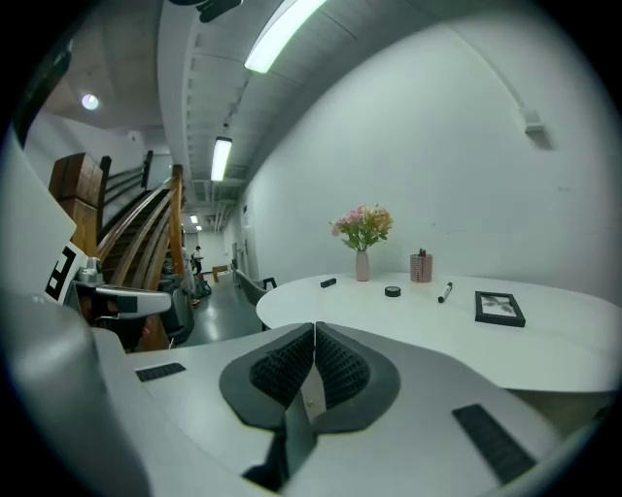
Input: What's the distance from my viewpoint to the spot at pixel (444, 297)?
Output: roughly 321 mm
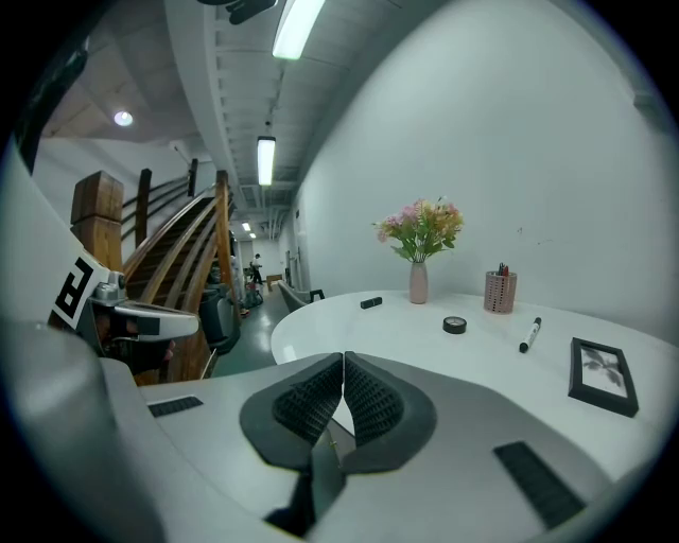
Input: What's the distance from my viewpoint to the spot at pixel (242, 349)?
Output: roughly 1697 mm
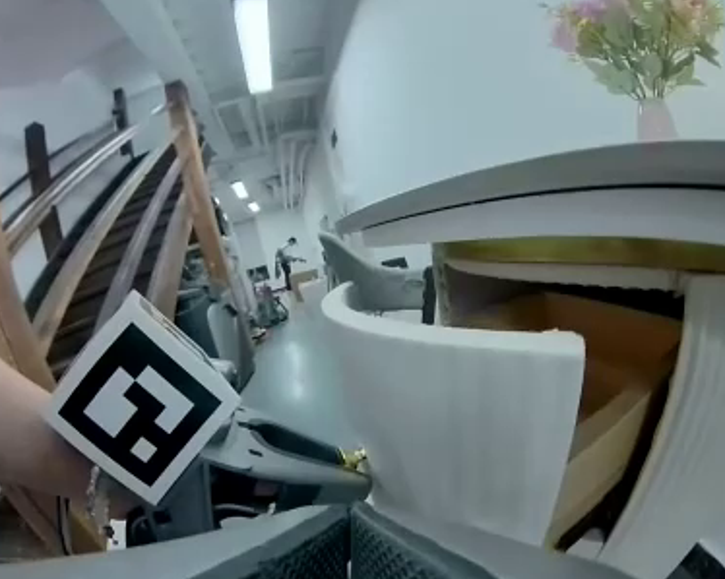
Input: What's the distance from my viewpoint to the spot at pixel (239, 93)?
Output: roughly 3072 mm
